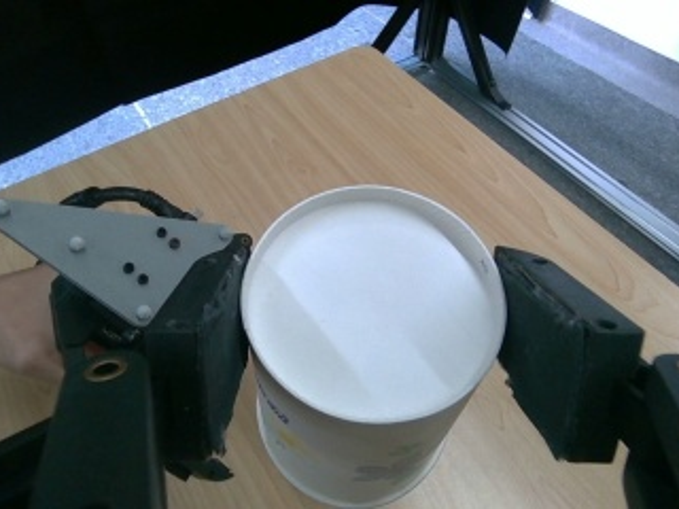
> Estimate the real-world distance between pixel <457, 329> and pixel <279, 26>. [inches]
51.9
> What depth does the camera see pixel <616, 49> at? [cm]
157.9
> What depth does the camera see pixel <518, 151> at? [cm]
134.3
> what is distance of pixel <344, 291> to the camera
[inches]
3.5
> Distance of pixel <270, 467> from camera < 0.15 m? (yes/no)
No
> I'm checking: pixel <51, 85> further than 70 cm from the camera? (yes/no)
Yes
